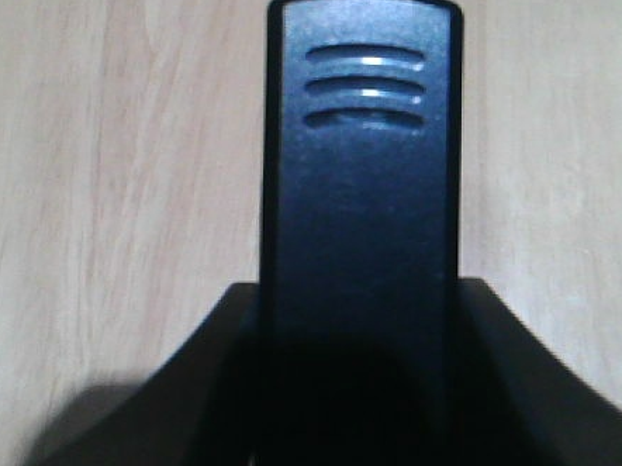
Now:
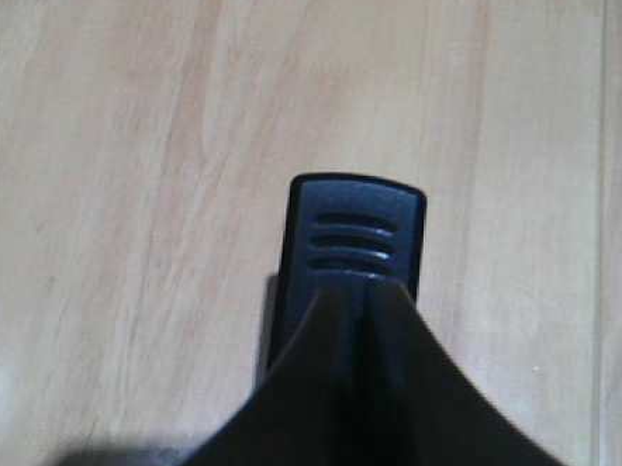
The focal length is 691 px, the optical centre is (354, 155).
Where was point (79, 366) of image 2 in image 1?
[29, 315]
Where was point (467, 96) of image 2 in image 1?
out of view
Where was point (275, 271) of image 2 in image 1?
[256, 171]
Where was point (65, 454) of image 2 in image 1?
[26, 421]
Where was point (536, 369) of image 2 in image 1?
[587, 252]
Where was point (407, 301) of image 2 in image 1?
on the gripper
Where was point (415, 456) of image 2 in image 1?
on the gripper
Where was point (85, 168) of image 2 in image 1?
[6, 80]
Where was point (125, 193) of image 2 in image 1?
[60, 104]
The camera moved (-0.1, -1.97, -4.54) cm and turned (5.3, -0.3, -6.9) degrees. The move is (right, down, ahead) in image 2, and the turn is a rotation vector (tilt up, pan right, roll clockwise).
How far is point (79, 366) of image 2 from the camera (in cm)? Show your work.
In image 1: (29, 315)
Lens distortion: small
Without the rotation = (29, 315) rotated by (-5.3, 0.3, 6.9) degrees = (5, 342)
Parallax in x = 5 - 79 = -74 px
Pixels from centre = 5 - 354 = -349 px
Depth = (focal length * move right - pixels from centre * move ahead) / parallax = (691 * (-0.1) - (-349) * (-4.54)) / (-74) = (-69.1 - 1584.46) / (-74) = -1653.56 / (-74) = 22.3 cm
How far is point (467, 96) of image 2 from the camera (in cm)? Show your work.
In image 1: out of view, so can't triangulate
Estimated depth ≈ 27.2 cm
